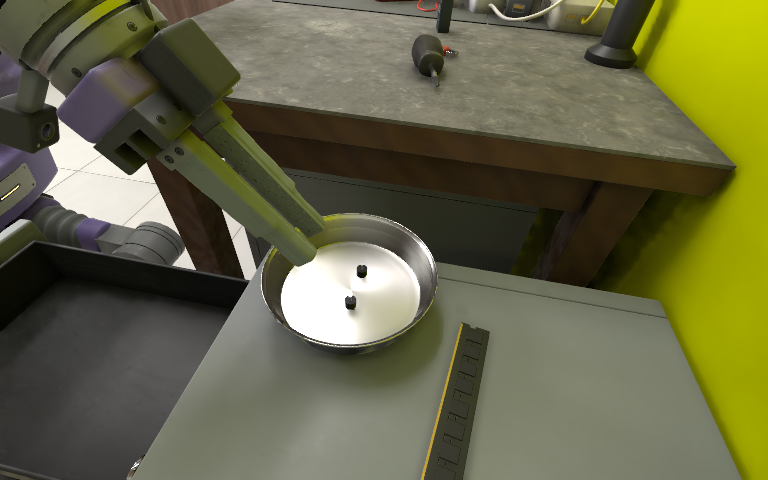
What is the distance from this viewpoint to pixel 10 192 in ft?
1.993

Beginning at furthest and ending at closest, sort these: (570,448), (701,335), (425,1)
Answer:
(425,1)
(701,335)
(570,448)

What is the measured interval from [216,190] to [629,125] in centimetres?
36.7

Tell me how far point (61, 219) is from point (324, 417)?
2.381 feet

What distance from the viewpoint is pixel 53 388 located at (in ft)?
1.196

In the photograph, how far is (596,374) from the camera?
29.5 cm

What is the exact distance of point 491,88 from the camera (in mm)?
392

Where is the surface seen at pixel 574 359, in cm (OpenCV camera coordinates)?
(16.2, 10.1, 30.4)

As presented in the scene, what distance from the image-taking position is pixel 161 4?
7.888 ft

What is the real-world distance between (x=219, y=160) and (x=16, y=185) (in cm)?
67.8

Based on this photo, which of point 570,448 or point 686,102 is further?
point 686,102

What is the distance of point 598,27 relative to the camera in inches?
22.42

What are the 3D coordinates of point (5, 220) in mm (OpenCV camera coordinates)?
(-651, -34, 615)

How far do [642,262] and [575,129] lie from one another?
18.6 cm

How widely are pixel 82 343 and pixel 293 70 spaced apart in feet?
1.267

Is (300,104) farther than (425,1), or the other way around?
(425,1)

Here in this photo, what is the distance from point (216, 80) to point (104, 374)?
36.4cm

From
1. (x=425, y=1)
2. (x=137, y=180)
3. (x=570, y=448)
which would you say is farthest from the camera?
(x=137, y=180)

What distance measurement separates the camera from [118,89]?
0.516ft

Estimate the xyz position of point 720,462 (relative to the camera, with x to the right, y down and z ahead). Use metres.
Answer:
(0.237, 0.157, 0.252)

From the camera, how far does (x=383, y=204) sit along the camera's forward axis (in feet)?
1.829

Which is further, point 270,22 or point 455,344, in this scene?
point 270,22

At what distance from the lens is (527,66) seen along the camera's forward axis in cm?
45.3
